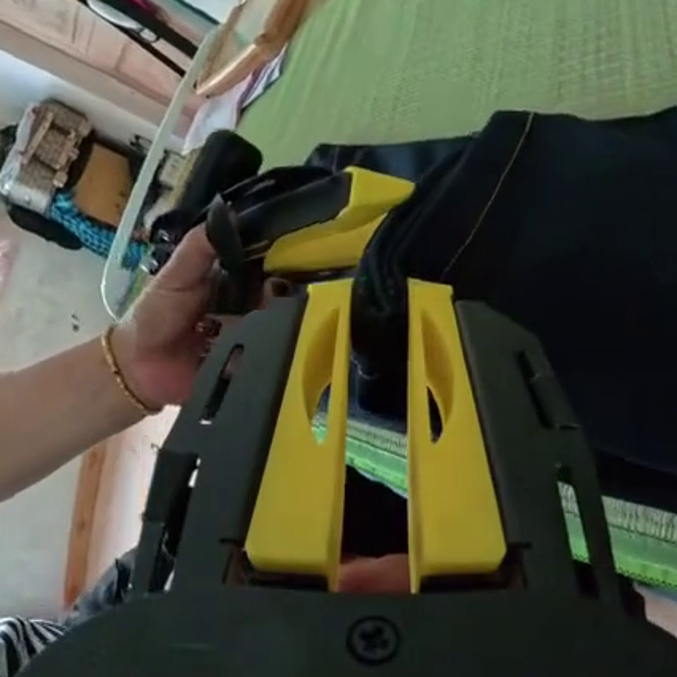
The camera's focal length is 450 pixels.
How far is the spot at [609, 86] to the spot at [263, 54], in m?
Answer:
~1.199 m
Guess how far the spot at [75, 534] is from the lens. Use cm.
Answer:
Approximately 434.8 cm.
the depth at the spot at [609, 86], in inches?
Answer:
Its depth is about 15.6 in.
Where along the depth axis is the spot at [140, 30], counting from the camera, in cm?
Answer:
Somewhere near 179.3 cm.
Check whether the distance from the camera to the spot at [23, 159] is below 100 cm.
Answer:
No.
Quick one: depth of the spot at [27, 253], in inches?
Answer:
Looks like 154.3 in.
